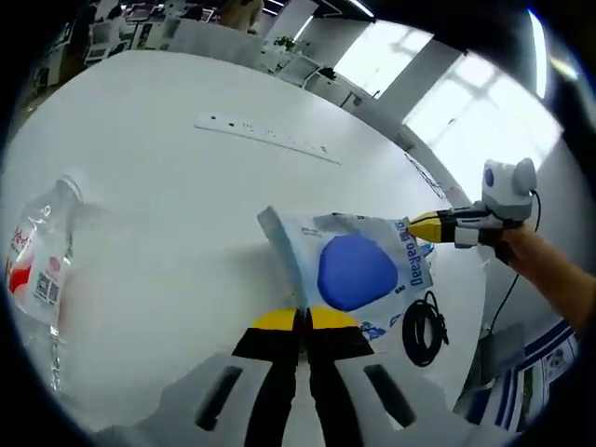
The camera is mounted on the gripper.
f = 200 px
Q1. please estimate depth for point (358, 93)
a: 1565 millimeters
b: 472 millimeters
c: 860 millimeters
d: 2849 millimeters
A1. d

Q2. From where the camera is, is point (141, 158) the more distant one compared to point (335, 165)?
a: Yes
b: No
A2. b

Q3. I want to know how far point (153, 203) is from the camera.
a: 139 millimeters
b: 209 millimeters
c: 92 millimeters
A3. a

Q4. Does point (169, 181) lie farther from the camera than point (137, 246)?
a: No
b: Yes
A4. b

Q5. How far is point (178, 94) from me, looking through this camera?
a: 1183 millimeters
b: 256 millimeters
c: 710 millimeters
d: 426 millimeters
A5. b

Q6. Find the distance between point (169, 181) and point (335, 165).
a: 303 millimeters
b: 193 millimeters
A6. a

